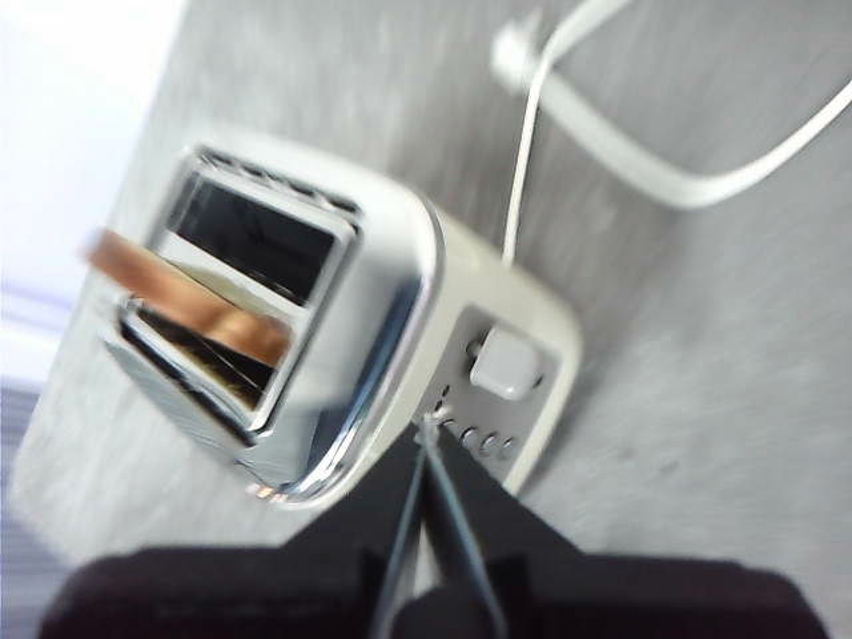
How wide does the lever near x=507, y=364 measure in mm? Roughly is fine. Don't use digits.

Twenty-nine millimetres

